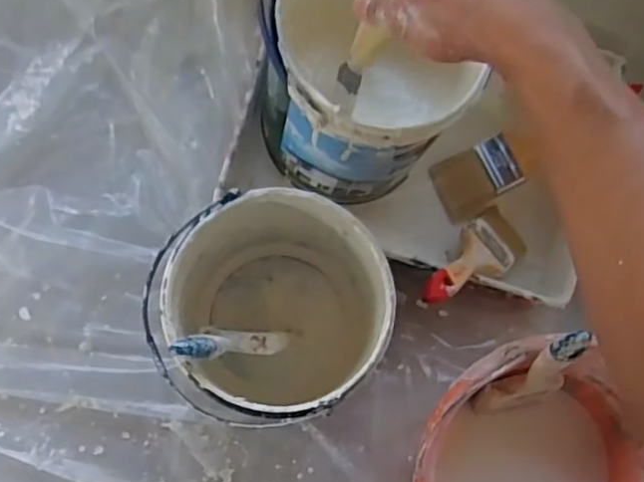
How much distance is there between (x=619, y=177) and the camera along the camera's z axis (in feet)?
1.053

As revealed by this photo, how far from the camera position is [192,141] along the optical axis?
68.8 centimetres

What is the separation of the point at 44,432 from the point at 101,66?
0.401m

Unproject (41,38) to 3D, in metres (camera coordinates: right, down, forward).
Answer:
(-0.309, -0.212, 0.734)

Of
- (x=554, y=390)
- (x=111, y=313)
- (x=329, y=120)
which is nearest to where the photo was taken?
(x=329, y=120)

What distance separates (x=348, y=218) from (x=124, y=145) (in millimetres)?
325

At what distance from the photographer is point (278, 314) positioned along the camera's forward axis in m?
0.661

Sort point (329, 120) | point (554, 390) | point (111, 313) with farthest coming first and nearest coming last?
1. point (111, 313)
2. point (554, 390)
3. point (329, 120)

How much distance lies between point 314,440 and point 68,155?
407 millimetres

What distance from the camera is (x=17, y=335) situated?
0.637 metres

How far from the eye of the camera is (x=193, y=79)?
0.733m

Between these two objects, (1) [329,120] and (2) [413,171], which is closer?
(1) [329,120]

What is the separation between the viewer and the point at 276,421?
18.94 inches

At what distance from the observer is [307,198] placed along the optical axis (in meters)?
0.515

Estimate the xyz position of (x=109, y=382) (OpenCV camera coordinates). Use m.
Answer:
(-0.224, 0.152, 0.633)

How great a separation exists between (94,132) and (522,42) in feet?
1.631

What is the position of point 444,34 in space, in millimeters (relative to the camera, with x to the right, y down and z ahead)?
(72, -116, 401)

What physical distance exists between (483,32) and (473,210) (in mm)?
328

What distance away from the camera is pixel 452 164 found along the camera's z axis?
0.707 m

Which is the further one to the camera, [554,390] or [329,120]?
[554,390]

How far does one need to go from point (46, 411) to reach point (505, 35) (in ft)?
1.820

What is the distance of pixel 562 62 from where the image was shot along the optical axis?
0.353m
